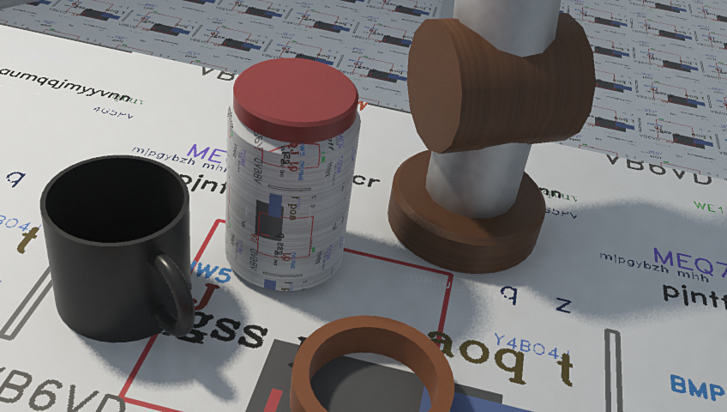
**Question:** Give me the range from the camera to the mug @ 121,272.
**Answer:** 48.5 centimetres

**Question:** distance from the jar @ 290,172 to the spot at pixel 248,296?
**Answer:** 10.8 centimetres

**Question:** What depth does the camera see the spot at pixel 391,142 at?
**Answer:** 72.1 centimetres

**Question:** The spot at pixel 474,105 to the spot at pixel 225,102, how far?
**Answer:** 29.0 centimetres

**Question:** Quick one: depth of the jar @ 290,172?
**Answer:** 50.0 centimetres

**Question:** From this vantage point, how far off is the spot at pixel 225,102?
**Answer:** 73.8 centimetres

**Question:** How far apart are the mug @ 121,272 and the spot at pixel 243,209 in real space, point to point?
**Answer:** 8.6 centimetres

